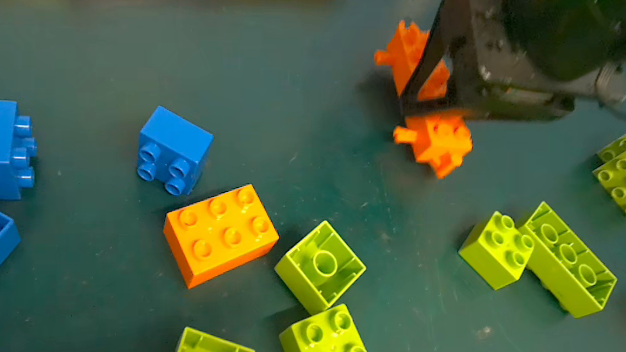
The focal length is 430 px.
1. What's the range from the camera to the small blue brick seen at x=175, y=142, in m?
Close to 0.209 metres.
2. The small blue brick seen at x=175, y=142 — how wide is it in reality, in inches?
Just about 1.3 inches.
